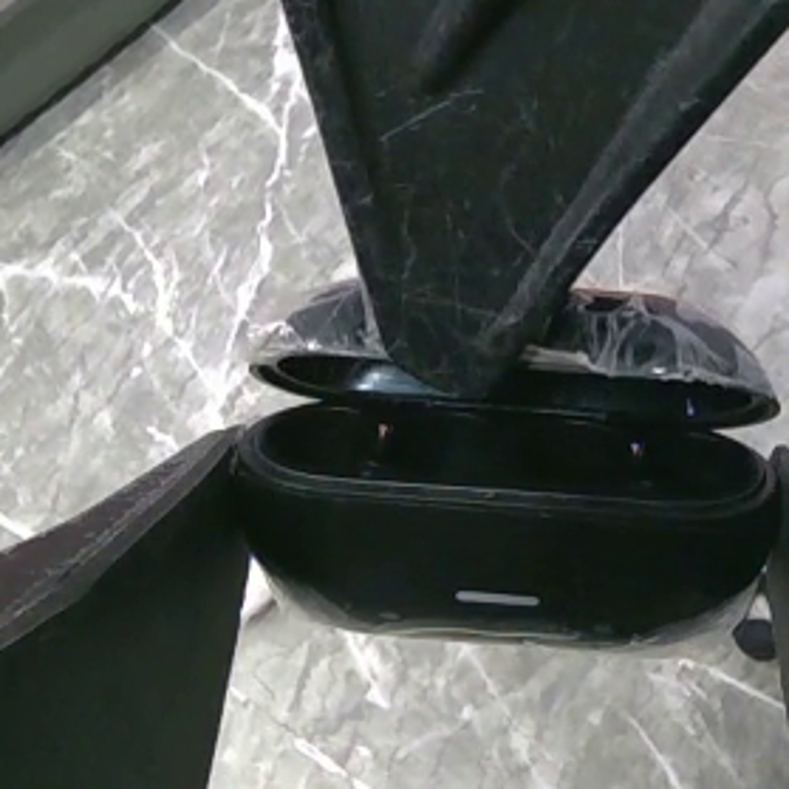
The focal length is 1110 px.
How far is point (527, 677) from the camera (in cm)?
32.2
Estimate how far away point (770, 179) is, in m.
0.425
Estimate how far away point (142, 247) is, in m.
0.456
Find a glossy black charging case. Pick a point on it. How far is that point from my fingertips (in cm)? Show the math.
Where the fingertips would meet: pixel (517, 467), depth: about 14.9 cm
Glossy black charging case: pixel (575, 504), depth: about 12.7 cm
Ahead = object depth - fingertip depth = 12.7 - 14.9 = -2.2 cm
Right of the fingertips: about 0.7 cm
Down from the fingertips: about 0.2 cm
Total distance = sqrt(ahead^2 + right^2 + down^2) = sqrt((-2.2)^2 + 0.7^2 + 0.2^2) = 2.3 cm
